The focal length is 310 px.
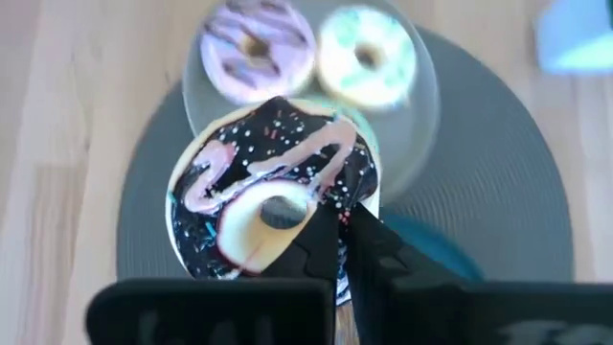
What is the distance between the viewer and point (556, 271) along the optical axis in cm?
27.2

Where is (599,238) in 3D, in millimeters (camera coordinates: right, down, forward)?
(273, 61, 287)

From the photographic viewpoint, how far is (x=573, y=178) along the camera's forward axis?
0.963 ft

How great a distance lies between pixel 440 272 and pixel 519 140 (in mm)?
287

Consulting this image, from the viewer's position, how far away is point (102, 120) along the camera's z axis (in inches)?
9.06

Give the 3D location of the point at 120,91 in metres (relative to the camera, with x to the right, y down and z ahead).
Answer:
(-0.142, -0.062, 0.235)

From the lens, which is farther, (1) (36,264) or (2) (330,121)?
(1) (36,264)

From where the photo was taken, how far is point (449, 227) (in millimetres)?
261

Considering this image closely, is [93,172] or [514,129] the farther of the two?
[514,129]

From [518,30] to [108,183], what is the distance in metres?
0.399

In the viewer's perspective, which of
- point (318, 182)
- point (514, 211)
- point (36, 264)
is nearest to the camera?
point (318, 182)

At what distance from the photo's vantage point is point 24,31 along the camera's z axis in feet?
0.760

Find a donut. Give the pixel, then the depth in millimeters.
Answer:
[258, 207], 107 millimeters

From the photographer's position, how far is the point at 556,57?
0.286 metres

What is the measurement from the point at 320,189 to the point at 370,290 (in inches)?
1.54

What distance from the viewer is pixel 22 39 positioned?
0.230 m

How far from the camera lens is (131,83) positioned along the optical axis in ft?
0.780

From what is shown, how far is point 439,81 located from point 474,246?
0.148 metres
